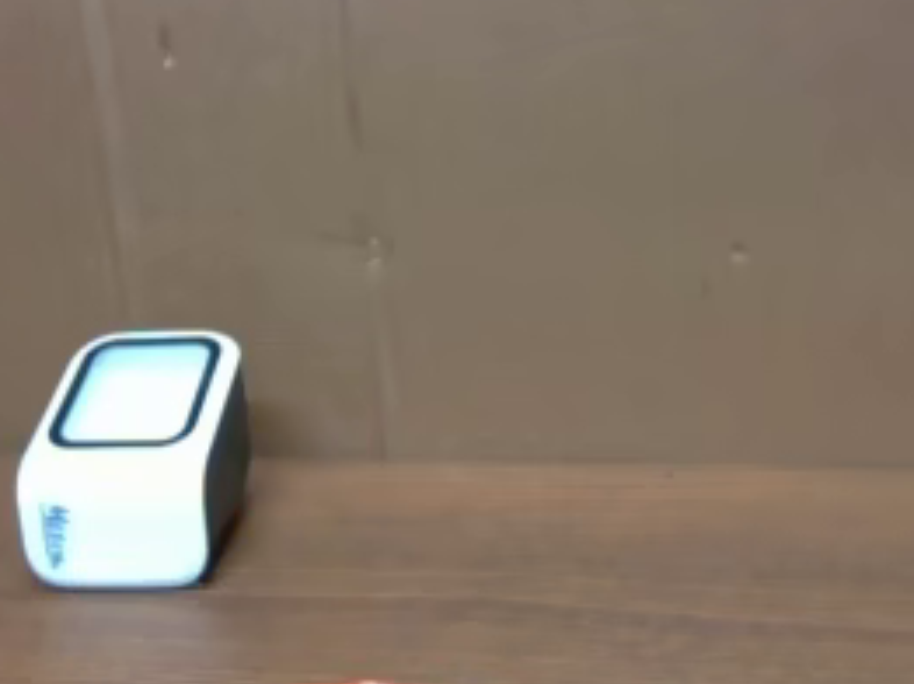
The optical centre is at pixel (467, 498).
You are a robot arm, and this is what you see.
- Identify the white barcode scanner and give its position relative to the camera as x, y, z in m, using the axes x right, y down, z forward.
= (-0.150, -0.023, 0.521)
